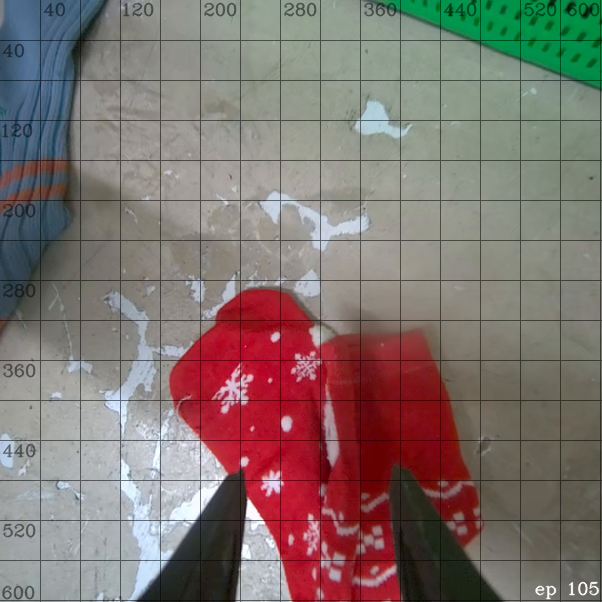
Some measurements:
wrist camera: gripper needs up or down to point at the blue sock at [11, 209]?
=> up
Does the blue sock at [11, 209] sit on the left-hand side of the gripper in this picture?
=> Yep.
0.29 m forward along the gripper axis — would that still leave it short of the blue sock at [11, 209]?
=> Nope.
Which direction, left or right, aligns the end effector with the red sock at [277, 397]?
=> left
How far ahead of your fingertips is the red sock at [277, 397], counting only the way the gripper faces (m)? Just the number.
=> 0.068
